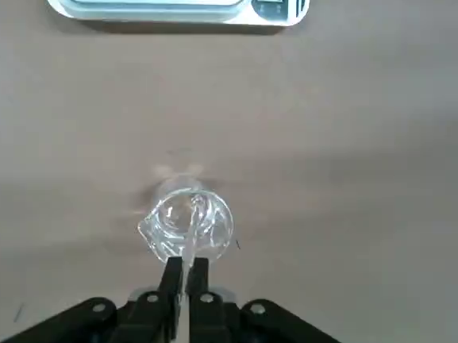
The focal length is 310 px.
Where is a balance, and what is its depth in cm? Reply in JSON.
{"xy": [257, 2], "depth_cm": 24.2}
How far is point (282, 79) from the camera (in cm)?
27.8
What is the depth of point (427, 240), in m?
0.33
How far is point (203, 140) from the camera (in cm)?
27.5
